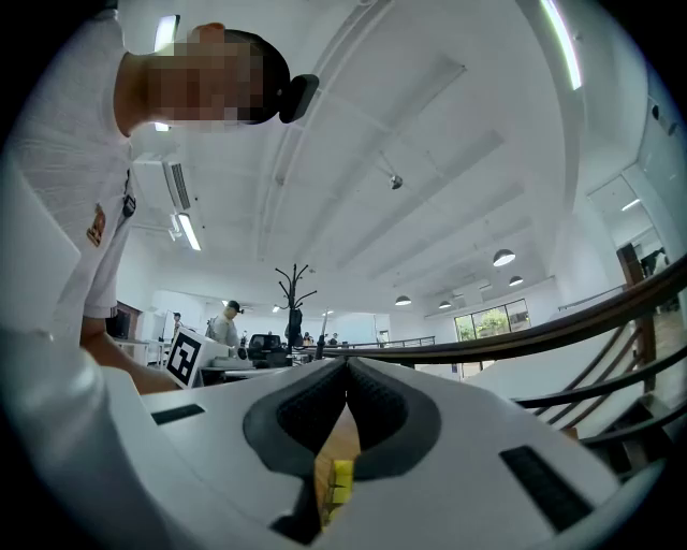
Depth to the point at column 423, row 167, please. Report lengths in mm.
2766
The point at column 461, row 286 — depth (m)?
6.975
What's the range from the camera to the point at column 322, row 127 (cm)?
207.7
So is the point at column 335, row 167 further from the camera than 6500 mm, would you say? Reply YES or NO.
NO
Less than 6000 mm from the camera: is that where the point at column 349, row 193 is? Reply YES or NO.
YES
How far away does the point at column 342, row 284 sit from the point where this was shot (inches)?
263.6
